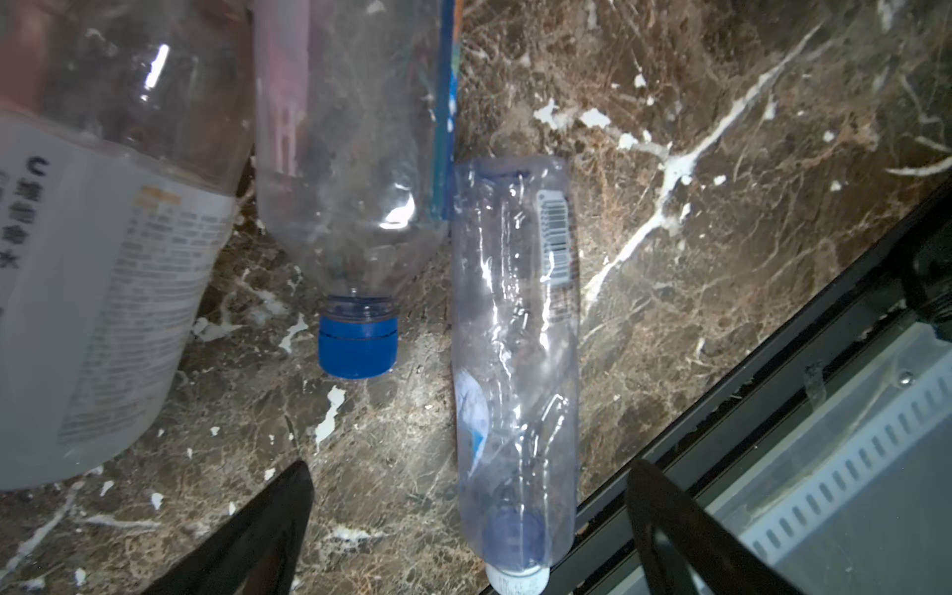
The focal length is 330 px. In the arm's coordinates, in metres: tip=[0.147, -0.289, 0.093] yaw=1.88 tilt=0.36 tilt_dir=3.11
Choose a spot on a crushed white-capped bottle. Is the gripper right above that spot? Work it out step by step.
Crushed white-capped bottle: pixel (514, 361)
Going straight down, the gripper lands at: (442, 369)
Offset right in the image ≈ 0.023 m
Offset up in the image ≈ 0.021 m
Image right, in the arm's axes = (cos(yaw), sin(yaw)) = (cos(1.88), sin(1.88)) = (-0.304, 0.953)
Image up, in the arm's axes = (-sin(yaw), cos(yaw)) = (-0.953, -0.304)
Move = offset right × image right + offset up × image up = 0.023 × (-0.304, 0.953) + 0.021 × (-0.953, -0.304) = (-0.027, 0.016) m
Goal = tip + move = (0.147, -0.289) + (-0.027, 0.016) = (0.120, -0.273) m
Distance to move = √((-0.027)² + 0.016²) = 0.031 m
Lined up (within 0.02 m)? 0.031 ≥ 0.02, so no
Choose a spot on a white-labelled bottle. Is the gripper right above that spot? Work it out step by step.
White-labelled bottle: pixel (93, 288)
Going straight down, the gripper lands at: (442, 369)
Offset right in the image ≈ -0.103 m
Offset up in the image ≈ 0.050 m
Image right, in the arm's axes = (cos(yaw), sin(yaw)) = (cos(1.88), sin(1.88)) = (-0.304, 0.953)
Image up, in the arm's axes = (-sin(yaw), cos(yaw)) = (-0.953, -0.304)
Move = offset right × image right + offset up × image up = -0.103 × (-0.304, 0.953) + 0.050 × (-0.953, -0.304) = (-0.016, -0.113) m
Goal = tip + move = (0.147, -0.289) + (-0.016, -0.113) = (0.131, -0.402) m
Distance to move = √((-0.016)² + (-0.113)²) = 0.114 m
Lined up (within 0.02 m)? 0.114 ≥ 0.02, so no
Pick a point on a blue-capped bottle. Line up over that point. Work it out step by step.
Blue-capped bottle: pixel (355, 206)
Going straight down, the gripper lands at: (442, 369)
Offset right in the image ≈ -0.029 m
Offset up in the image ≈ 0.072 m
Image right, in the arm's axes = (cos(yaw), sin(yaw)) = (cos(1.88), sin(1.88)) = (-0.304, 0.953)
Image up, in the arm's axes = (-sin(yaw), cos(yaw)) = (-0.953, -0.304)
Move = offset right × image right + offset up × image up = -0.029 × (-0.304, 0.953) + 0.072 × (-0.953, -0.304) = (-0.060, -0.050) m
Goal = tip + move = (0.147, -0.289) + (-0.060, -0.050) = (0.087, -0.339) m
Distance to move = √((-0.060)² + (-0.050)²) = 0.078 m
Lined up already (within 0.02 m)? 0.078 ≥ 0.02, so no
